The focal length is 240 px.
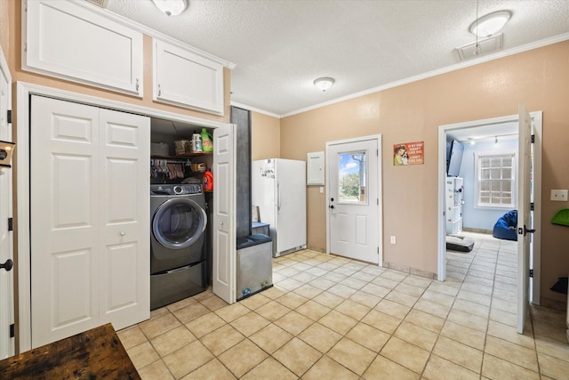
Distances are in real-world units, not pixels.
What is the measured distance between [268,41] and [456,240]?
527 centimetres

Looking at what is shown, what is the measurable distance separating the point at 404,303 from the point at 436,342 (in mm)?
649

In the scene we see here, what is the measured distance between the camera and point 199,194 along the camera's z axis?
2822 mm

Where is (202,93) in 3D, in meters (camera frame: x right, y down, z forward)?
(-0.91, -1.06, 2.70)

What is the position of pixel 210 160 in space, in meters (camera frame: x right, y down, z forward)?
(-0.93, -0.37, 3.06)

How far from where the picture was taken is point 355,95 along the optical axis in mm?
4047

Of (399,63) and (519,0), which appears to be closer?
(519,0)

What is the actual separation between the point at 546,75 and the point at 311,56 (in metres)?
2.48

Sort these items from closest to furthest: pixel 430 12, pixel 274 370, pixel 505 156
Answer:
pixel 274 370 → pixel 430 12 → pixel 505 156

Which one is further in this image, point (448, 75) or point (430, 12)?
point (448, 75)

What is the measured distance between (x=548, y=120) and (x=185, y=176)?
4.29 meters

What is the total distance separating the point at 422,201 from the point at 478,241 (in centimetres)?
338

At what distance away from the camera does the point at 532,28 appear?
2.35 metres

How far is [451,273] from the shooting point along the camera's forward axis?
11.6 feet

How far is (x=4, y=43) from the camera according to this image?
157 centimetres

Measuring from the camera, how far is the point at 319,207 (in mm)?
4617

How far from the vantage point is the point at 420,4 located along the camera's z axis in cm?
206

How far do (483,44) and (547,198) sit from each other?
5.77ft

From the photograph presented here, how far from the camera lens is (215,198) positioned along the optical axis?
283 cm

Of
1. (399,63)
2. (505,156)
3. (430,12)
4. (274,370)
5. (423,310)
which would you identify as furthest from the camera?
(505,156)

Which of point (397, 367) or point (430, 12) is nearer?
point (397, 367)

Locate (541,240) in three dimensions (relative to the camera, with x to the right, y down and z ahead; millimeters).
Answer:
(2738, 539, 2588)

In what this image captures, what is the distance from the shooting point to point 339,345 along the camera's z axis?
1.98 metres
